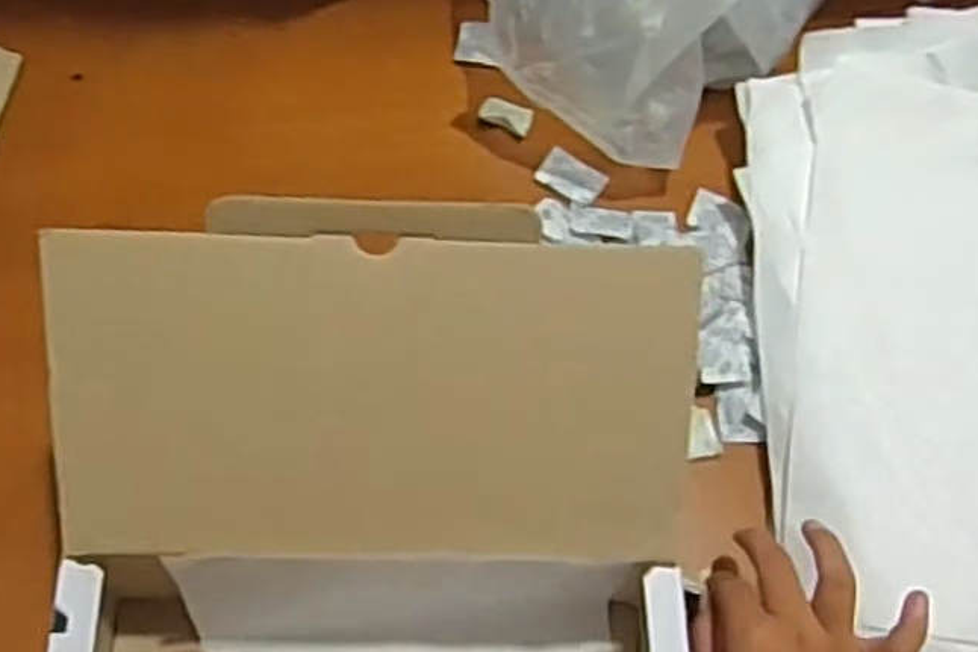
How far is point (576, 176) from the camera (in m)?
0.690
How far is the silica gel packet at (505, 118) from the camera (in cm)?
70.5
